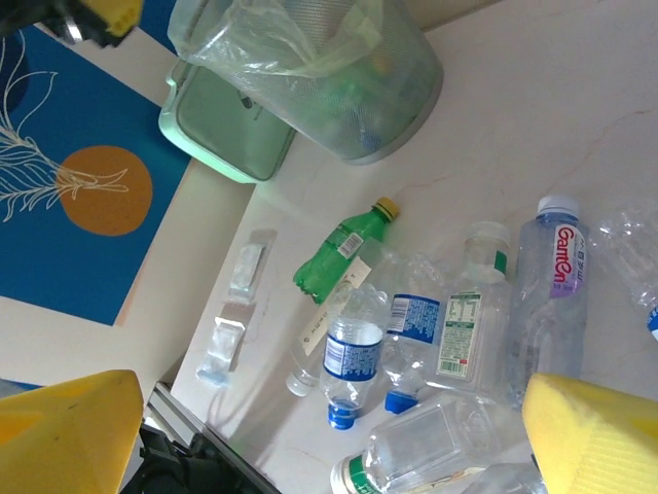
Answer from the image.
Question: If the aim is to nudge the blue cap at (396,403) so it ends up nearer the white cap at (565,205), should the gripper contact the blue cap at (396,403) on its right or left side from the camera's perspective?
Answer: left

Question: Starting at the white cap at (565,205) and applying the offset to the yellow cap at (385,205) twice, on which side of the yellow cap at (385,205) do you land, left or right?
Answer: left

